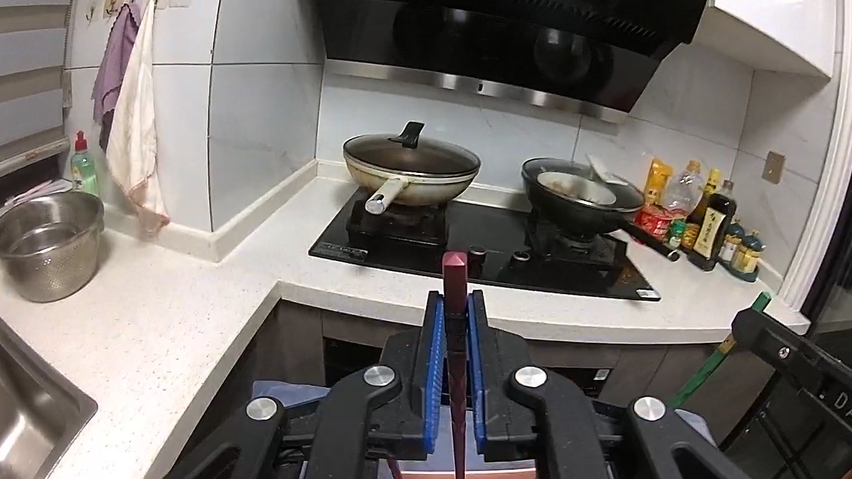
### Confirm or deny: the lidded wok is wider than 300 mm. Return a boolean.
false

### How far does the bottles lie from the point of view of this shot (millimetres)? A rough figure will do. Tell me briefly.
Around 998 mm.

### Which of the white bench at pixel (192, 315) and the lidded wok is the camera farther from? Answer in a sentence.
The lidded wok, it's more distant.

